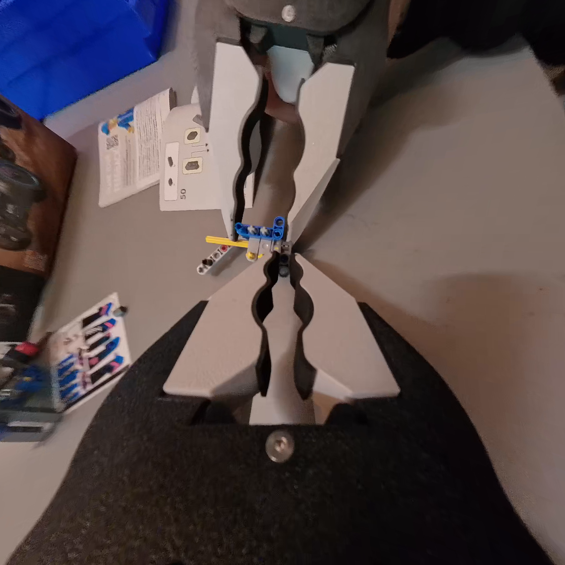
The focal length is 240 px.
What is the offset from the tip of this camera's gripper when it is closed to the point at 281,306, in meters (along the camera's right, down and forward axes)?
(-0.001, 0.032, 0.018)

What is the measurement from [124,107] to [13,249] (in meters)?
0.227

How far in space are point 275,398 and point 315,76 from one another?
0.183 m

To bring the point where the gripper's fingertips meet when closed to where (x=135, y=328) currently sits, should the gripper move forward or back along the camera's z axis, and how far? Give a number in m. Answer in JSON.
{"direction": "forward", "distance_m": 0.052}

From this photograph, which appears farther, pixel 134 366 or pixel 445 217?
pixel 445 217

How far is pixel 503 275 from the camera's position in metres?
0.134

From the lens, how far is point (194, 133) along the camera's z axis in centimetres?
22.3

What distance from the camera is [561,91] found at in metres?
0.164

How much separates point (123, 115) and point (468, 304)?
40.4 cm

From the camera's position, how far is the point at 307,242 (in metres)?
0.178

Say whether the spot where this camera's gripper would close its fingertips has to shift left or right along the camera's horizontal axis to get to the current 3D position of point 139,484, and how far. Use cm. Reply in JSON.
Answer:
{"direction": "left", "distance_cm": 2.7}

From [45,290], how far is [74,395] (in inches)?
5.08

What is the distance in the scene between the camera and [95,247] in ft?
0.830

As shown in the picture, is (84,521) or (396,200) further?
(396,200)

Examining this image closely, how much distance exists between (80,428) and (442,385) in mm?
258

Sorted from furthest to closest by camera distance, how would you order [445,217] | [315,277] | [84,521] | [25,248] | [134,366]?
[25,248]
[445,217]
[315,277]
[134,366]
[84,521]

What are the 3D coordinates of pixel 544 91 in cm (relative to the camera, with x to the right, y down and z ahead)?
(17.1, -12.4, 15.5)

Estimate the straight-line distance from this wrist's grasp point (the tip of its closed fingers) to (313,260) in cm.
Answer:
3.1

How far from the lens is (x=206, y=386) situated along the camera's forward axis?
0.065 m

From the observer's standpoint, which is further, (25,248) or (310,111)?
(25,248)

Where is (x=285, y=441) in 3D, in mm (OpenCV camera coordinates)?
(1, 35, 52)

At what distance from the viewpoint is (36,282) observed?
0.247 meters

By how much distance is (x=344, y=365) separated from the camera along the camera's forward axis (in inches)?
2.81

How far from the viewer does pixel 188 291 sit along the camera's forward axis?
0.199 meters

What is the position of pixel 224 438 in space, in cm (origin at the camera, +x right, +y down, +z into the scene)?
(-1.3, 3.3, 5.1)

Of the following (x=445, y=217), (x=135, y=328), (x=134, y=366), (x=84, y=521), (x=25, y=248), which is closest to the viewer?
(x=84, y=521)

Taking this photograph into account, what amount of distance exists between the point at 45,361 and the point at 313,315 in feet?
0.914
